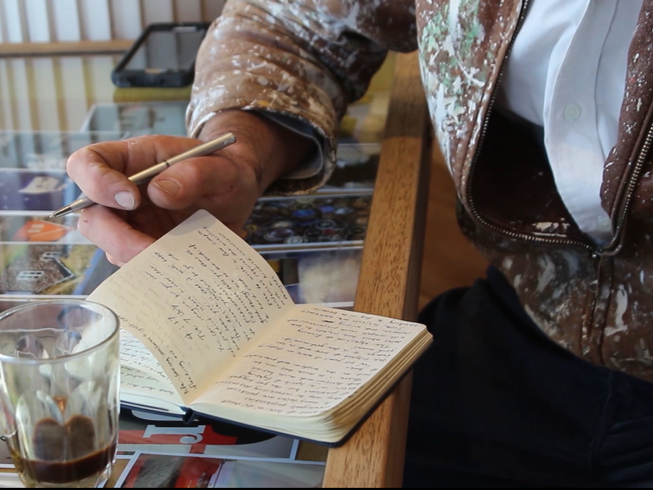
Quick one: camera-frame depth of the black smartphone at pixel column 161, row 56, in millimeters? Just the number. 1110
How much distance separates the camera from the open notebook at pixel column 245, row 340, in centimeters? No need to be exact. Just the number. 65
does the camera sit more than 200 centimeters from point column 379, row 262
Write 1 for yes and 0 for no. 0
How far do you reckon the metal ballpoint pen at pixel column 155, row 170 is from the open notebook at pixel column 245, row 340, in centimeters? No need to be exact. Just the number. 13
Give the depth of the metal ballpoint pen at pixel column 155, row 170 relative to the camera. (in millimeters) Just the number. 726
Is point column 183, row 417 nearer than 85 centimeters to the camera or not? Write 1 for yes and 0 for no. 1
